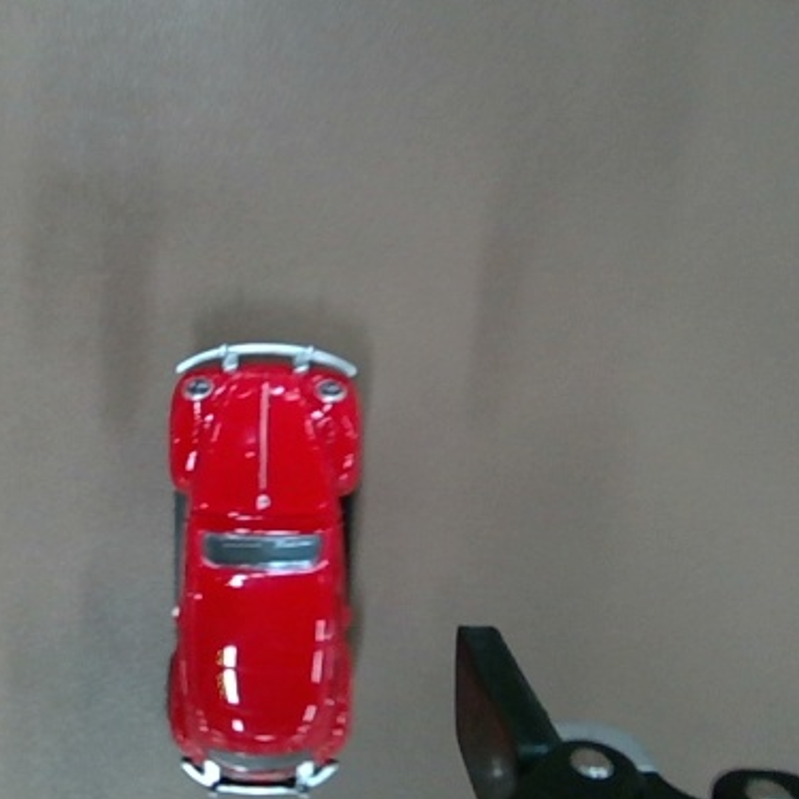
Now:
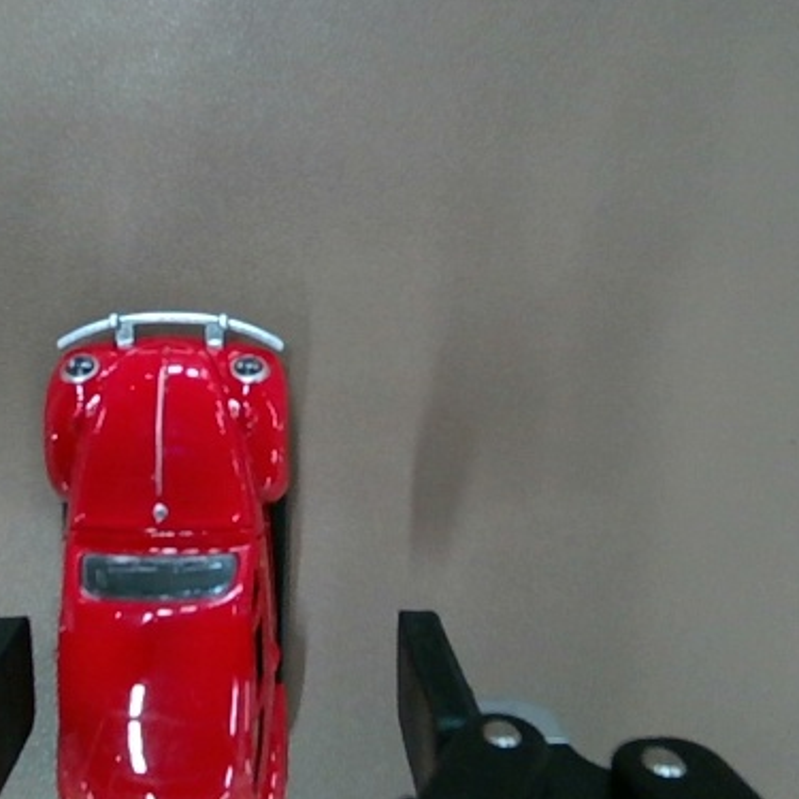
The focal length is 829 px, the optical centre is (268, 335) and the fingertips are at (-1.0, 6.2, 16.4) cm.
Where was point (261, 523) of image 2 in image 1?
[338, 511]
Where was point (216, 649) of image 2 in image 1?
[305, 609]
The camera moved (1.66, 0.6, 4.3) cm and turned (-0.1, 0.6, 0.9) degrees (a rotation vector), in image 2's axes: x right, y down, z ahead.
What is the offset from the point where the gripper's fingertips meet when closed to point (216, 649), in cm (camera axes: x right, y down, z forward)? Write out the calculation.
Match in image 1: (305, 609)
Lens distortion: small
With the camera's turn undone = (305, 609) rotated by (0.1, -0.6, -0.9) degrees = (301, 607)
Disparity in x = 301 - 216 = 85 px
Pixels from centre = 301 - 268 = 33 px
Depth = (focal length · move right - pixels from centre · move ahead) / disparity = (829 · 1.66 - 33 · 4.3) / 85 = (1376.14 - 141.9) / 85 = 1234.24 / 85 = 14.5 cm
Right of the camera = (x - centre x) · depth / focal length = (216 - 268) · 14.5 / 829 = -0.9 cm
Down from the camera = (y - centre y) · depth / focal length = (649 - 335) · 14.5 / 829 = 5.5 cm
Offset = (right, down, depth) - fingertips = (-0.9, 5.5, 14.5) - (-1.0, 6.2, 16.4) = (0.1, -0.7, -1.9) cm
Between the fingers? yes
